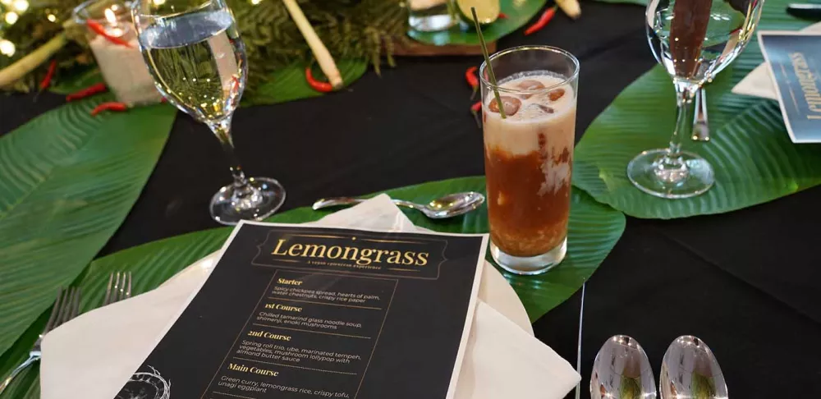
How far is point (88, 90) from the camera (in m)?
1.14
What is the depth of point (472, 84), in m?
1.01
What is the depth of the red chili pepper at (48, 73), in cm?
121.9
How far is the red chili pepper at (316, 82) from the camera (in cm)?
106.1
